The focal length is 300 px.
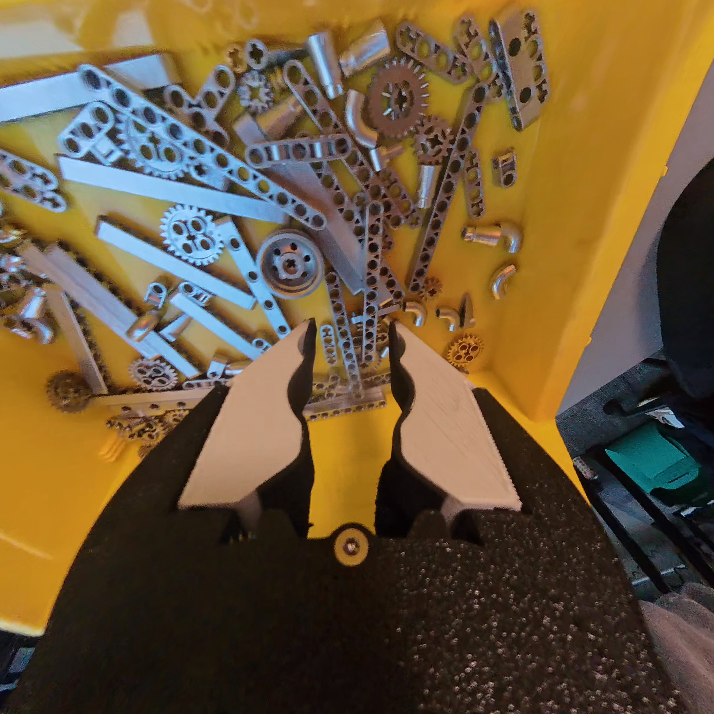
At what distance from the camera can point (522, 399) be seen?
0.194 m

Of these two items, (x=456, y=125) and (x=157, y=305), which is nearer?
(x=456, y=125)

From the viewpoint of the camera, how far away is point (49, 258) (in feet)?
0.423

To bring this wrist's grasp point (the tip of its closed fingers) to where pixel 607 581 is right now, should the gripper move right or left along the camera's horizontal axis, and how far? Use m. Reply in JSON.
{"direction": "right", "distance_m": 0.043}

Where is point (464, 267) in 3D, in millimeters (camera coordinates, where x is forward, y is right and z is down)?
(168, 61, -50)

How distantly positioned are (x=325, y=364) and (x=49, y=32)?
0.162 meters

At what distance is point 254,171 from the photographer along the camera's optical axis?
114 mm

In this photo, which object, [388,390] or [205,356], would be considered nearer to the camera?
[205,356]

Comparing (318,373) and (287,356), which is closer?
(287,356)

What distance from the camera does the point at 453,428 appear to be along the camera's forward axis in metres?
0.080

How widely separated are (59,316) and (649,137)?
0.250 metres

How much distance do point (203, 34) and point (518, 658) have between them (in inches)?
6.65

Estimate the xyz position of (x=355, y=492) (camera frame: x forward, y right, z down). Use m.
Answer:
(0.170, -0.001, 0.077)

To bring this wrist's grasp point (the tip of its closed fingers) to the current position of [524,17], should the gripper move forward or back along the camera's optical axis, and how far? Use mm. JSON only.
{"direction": "back", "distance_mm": 43}

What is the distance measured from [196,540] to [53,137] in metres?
0.152

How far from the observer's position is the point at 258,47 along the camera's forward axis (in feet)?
0.336

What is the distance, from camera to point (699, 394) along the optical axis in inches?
14.25

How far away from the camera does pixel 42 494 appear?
0.152 meters

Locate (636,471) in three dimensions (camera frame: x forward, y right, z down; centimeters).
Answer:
(151.9, 141.9, 58.2)

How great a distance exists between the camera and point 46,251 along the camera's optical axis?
128 mm

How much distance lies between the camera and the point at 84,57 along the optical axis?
97 mm

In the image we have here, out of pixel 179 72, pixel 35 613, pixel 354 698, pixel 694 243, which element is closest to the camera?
pixel 354 698

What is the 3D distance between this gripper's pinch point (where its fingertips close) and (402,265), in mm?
44

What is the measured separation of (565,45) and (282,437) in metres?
0.174

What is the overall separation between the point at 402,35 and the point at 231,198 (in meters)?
0.087

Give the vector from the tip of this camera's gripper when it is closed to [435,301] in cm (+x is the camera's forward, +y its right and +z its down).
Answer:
(2.6, 4.7, -1.9)

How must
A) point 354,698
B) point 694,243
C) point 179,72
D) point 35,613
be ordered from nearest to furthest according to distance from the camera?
1. point 354,698
2. point 179,72
3. point 35,613
4. point 694,243
